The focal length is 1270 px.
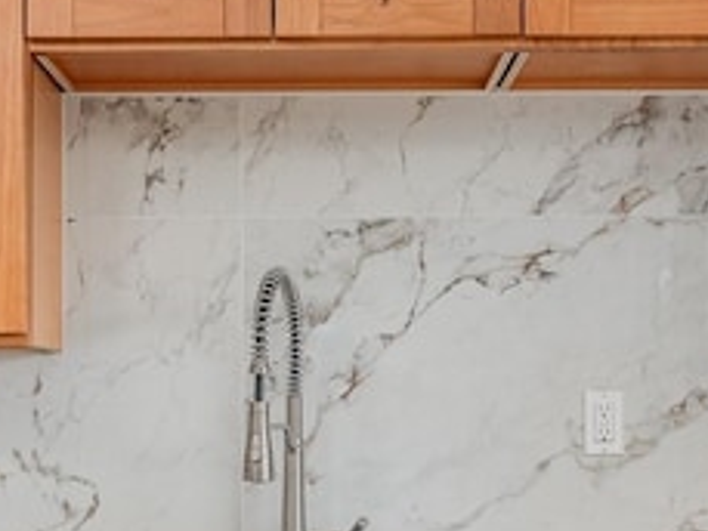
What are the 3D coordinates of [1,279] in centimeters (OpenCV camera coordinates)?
(-52, 2, 187)

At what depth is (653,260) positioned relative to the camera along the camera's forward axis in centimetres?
225

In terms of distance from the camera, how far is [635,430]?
221 centimetres

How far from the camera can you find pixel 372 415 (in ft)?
7.23

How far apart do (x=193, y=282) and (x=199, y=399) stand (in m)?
0.21

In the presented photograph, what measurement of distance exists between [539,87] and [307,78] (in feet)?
1.30

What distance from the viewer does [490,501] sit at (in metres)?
2.19

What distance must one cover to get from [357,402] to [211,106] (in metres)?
0.58

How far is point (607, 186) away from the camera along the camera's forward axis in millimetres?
2257

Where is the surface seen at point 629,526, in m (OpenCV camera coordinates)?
(0.48, 0.45, 2.19)

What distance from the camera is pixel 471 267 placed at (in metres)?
2.24

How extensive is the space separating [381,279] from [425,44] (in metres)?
0.46

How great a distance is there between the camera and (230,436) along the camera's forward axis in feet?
7.19

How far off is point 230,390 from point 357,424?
9.0 inches

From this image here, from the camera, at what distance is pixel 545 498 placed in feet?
7.21

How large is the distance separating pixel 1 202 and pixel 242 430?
59 centimetres

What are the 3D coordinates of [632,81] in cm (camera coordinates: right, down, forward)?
(46, -30, 221)

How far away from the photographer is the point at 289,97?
7.42 feet
